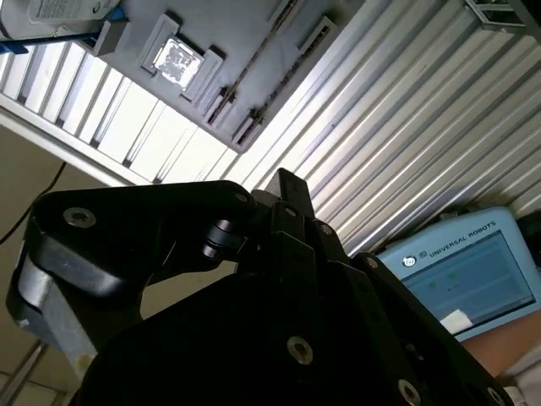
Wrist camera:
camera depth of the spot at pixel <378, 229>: 16.9 inches.
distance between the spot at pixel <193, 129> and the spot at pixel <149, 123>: 1.9 inches.
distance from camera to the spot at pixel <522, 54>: 12.6 inches.
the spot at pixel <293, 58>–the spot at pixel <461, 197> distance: 10.3 inches.
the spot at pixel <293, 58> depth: 12.5 inches.
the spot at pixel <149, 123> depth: 14.1 inches.
